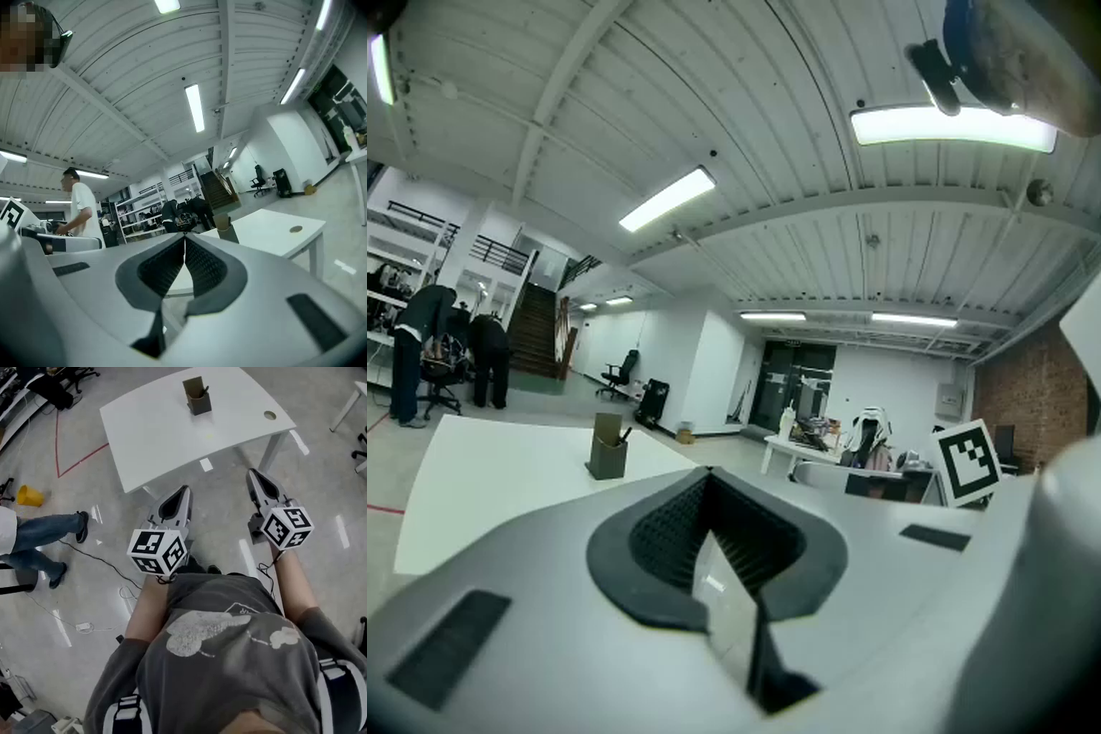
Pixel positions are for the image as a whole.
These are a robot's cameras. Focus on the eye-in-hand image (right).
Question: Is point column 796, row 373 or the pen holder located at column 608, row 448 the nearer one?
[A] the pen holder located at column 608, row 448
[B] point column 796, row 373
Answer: [A]

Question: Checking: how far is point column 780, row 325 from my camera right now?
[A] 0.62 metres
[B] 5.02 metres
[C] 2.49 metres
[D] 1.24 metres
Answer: [B]

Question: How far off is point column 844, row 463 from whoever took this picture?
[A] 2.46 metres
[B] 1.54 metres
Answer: [B]

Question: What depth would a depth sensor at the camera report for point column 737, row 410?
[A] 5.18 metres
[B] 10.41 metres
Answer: [A]

